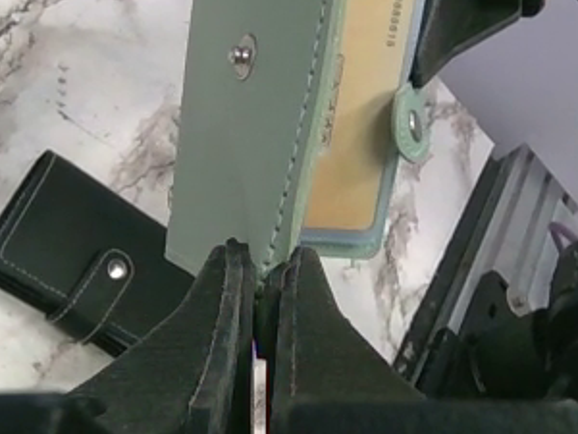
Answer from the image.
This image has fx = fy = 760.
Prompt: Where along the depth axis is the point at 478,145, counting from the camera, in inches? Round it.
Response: 29in

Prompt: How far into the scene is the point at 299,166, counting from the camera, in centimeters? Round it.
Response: 13cm

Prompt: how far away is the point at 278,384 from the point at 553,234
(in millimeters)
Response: 701mm

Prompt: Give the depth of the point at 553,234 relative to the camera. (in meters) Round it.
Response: 0.74m

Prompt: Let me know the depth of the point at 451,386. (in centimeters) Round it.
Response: 52cm

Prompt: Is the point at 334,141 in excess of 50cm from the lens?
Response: no

